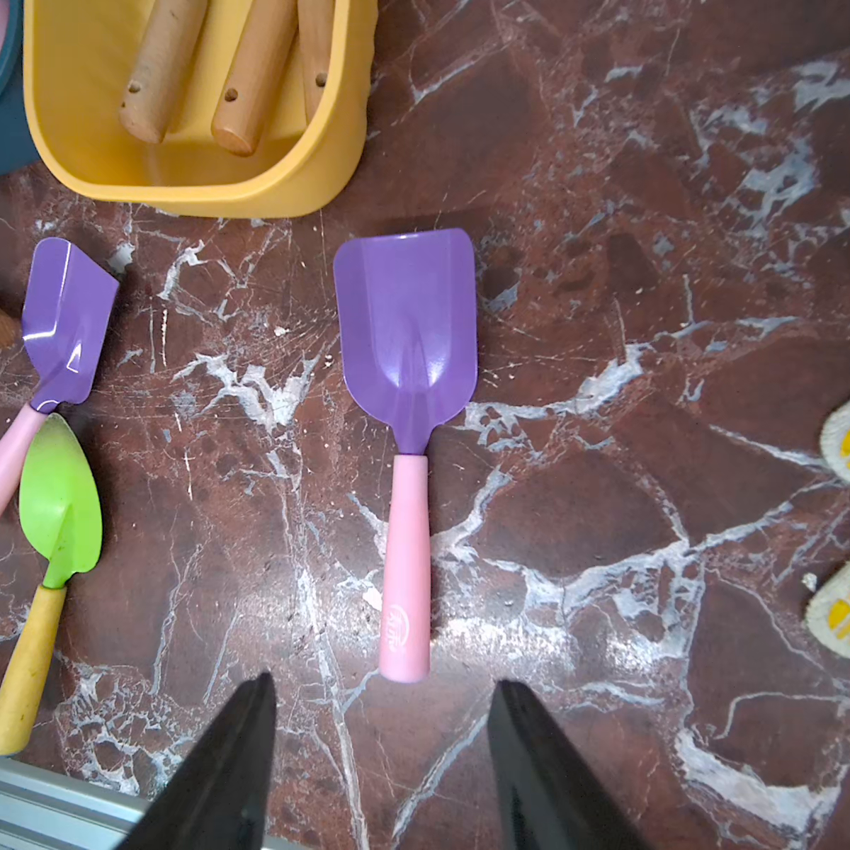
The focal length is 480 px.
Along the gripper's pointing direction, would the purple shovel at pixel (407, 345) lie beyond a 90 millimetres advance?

yes

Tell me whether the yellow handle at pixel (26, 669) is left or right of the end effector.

left

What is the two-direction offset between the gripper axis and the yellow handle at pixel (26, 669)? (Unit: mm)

left: 234; down: 186

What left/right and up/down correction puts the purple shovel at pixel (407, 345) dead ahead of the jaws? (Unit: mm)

right: 12; up: 15

